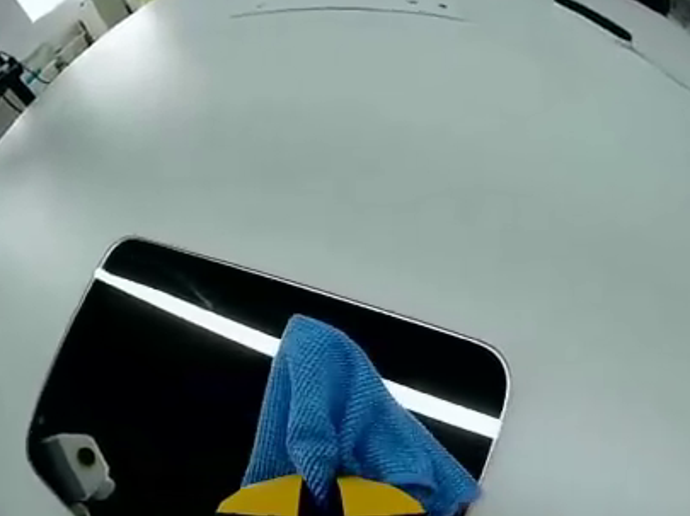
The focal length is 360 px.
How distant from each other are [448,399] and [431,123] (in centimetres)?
16.8

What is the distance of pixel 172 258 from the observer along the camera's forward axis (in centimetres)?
18.2

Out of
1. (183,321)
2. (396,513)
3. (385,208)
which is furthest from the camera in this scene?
(385,208)

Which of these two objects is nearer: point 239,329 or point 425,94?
point 239,329

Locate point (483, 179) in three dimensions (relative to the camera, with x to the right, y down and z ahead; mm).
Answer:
(77, -46, 188)

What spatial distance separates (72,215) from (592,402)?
362 millimetres

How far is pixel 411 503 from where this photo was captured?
0.08 m

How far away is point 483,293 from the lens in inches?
6.07

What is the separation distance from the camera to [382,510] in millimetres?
76

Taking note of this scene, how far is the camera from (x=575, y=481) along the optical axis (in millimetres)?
106

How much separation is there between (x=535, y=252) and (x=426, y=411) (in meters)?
0.10

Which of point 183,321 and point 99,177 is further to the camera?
point 99,177

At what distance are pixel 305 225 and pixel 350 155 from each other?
56mm

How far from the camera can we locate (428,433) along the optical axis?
4.39 inches

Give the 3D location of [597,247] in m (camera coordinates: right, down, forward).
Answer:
(0.137, -0.012, 0.160)

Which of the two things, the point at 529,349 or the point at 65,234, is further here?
the point at 65,234

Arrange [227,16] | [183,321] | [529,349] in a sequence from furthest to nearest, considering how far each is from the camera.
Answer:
1. [227,16]
2. [183,321]
3. [529,349]

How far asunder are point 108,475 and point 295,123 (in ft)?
0.79

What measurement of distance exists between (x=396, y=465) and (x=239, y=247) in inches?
5.14

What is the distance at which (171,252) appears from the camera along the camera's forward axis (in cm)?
18.4

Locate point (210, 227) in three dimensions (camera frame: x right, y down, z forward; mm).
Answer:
(-75, -19, 193)

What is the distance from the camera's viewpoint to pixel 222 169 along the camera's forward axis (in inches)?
8.63

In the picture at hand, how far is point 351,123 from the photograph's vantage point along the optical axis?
0.737 feet
